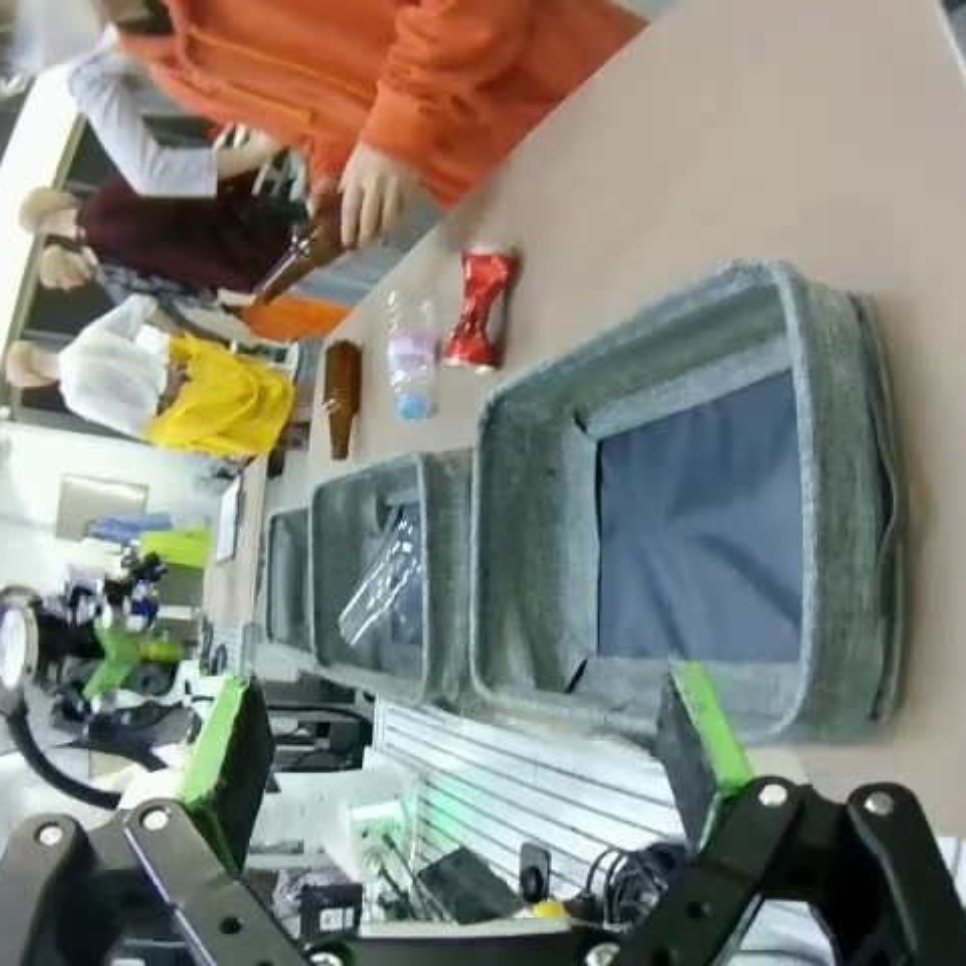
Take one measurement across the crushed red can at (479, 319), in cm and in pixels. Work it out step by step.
Actual size ≈ 11.8 cm
Edges: (470, 367), (493, 248)
Size in pixels = sqrt((493 - 470)^2 + (367 - 248)^2) = 121 px
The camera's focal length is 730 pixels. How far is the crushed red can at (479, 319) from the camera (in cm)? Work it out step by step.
Depth = focal length * actual size / size in pixels = 730 * 11.8 / 121 = 71.2 cm
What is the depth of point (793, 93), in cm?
37.8
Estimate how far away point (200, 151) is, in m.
1.11
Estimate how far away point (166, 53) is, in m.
0.70
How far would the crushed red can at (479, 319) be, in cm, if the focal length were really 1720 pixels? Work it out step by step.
Depth = focal length * actual size / size in pixels = 1720 * 11.8 / 121 = 167.7 cm
